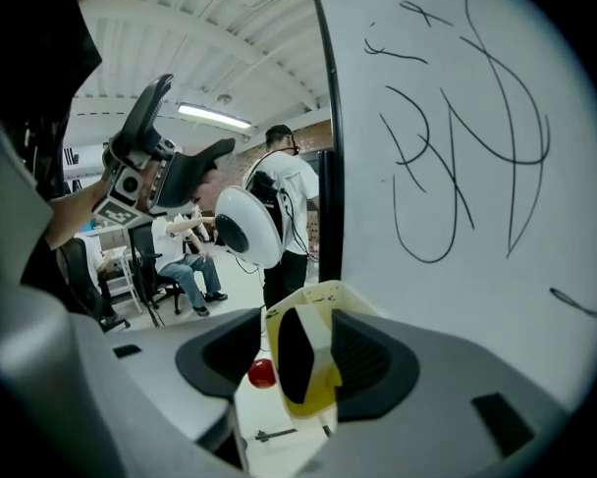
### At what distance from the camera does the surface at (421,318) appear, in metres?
Roughly 0.084 metres.

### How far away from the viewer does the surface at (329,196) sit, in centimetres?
Maybe 17.5 centimetres.

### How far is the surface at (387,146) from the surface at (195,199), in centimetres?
approx 20.9 centimetres

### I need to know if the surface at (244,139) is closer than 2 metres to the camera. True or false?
False.

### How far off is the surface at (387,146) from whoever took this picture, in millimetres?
Roughly 94 millimetres from the viewpoint.

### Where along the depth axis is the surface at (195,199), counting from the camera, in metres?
I'd estimate 0.160 metres.

